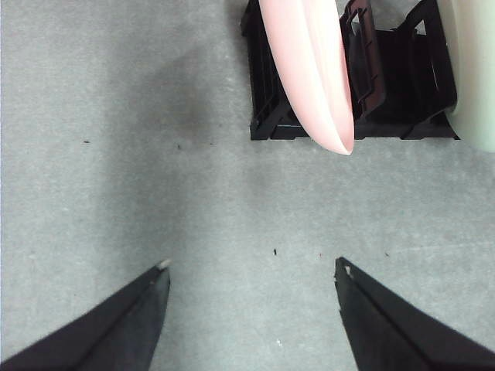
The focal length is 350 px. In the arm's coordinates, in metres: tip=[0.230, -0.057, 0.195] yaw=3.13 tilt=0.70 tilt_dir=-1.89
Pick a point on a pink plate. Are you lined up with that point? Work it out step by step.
Pink plate: at (309, 69)
Going straight down, the gripper lands at: (202, 286)
Gap right in the image ≈ 0.039 m
Gap up in the image ≈ 0.107 m
Image right, in the arm's axes = (cos(yaw), sin(yaw)) = (cos(3.13), sin(3.13)) = (-1.000, 0.012)
Image up, in the arm's axes = (-sin(yaw), cos(yaw)) = (-0.012, -1.000)
Move = gap right × image right + gap up × image up = 0.039 × (-1.000, 0.012) + 0.107 × (-0.012, -1.000) = (-0.040, -0.107) m
New position = tip + move = (0.230, -0.057) + (-0.040, -0.107) = (0.190, -0.164) m
Length of the move = √((-0.040)² + (-0.107)²) = 0.114 m
Lined up (within 0.02 m)? 0.114 ≥ 0.02, so no
